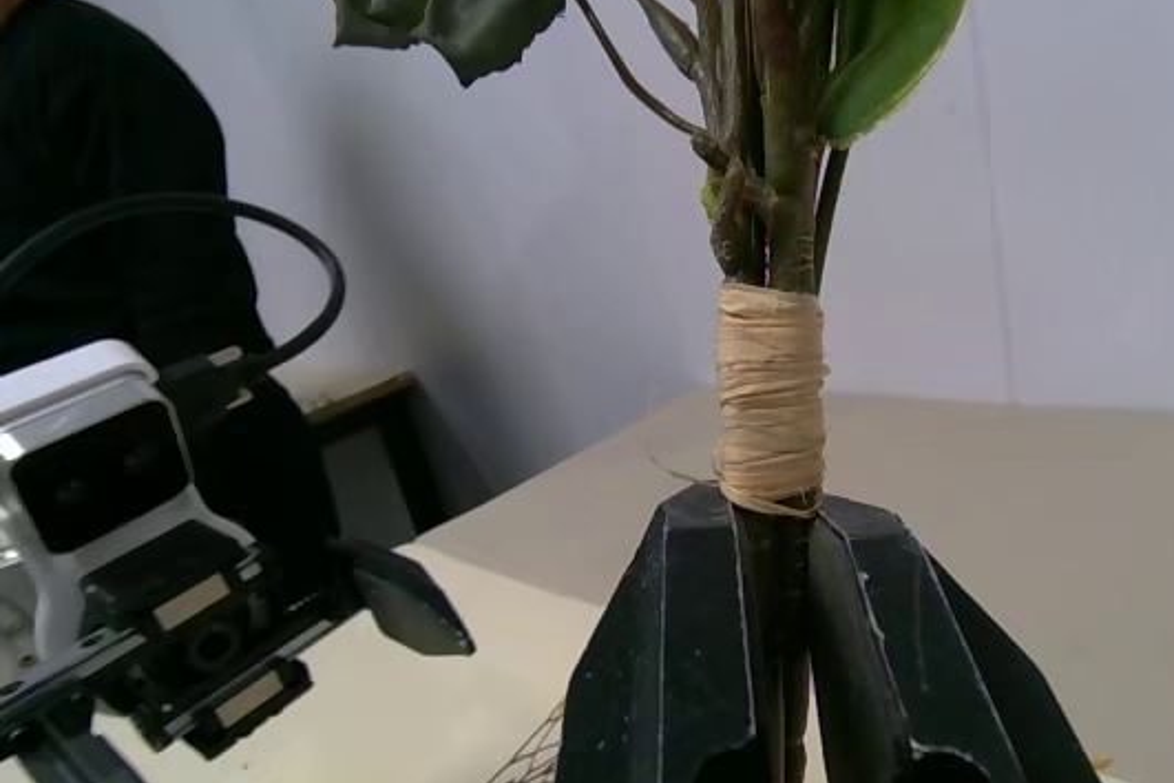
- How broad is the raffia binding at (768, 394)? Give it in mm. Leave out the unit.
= 11
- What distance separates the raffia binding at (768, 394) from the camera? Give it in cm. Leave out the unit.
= 9.0
